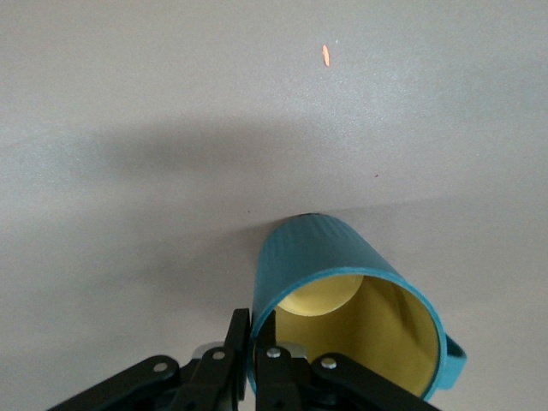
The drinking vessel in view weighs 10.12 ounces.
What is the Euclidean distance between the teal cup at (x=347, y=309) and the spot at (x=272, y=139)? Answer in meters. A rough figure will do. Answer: 0.12 m
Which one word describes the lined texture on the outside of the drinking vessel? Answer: Ribbed
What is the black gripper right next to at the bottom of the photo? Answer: The gripper is next to the rim of a blue-teal cup.
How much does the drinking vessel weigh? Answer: It weighs 10.12 ounces.
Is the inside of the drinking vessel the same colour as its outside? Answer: No, the inside is yellow, unlike the outside.
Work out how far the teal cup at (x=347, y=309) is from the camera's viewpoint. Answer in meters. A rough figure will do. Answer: 0.22 m
